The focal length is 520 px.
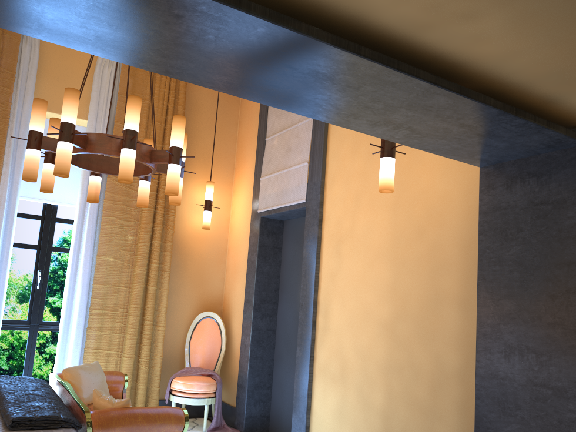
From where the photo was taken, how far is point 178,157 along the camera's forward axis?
344 centimetres

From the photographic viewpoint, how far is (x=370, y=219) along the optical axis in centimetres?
393

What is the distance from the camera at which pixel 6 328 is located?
16.4 ft

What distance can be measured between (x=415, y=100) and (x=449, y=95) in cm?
13

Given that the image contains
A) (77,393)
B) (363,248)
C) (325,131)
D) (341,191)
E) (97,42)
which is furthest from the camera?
(325,131)

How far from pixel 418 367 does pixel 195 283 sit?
3110 mm

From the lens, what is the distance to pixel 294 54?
1.72 metres

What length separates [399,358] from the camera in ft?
11.4

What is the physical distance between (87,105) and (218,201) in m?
1.72

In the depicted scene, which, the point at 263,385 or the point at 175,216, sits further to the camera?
the point at 175,216

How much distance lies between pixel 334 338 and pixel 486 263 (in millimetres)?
1691

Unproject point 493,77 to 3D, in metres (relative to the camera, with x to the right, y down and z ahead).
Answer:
(0.77, -0.52, 1.98)

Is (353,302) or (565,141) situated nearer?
(565,141)

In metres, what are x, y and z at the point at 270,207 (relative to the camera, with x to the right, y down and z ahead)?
(-0.17, -0.08, 5.18)

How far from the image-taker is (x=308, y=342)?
432cm

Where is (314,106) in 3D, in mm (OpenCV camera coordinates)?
(107, -450, 2150)

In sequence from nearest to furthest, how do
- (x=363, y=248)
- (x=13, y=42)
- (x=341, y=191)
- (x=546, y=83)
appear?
1. (x=546, y=83)
2. (x=363, y=248)
3. (x=341, y=191)
4. (x=13, y=42)

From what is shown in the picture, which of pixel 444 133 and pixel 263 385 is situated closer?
pixel 444 133

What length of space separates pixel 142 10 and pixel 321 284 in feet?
10.3

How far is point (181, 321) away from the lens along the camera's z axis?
18.6ft

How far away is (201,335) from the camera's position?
218 inches

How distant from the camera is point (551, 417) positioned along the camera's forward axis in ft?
7.59

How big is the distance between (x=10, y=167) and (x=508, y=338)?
443cm
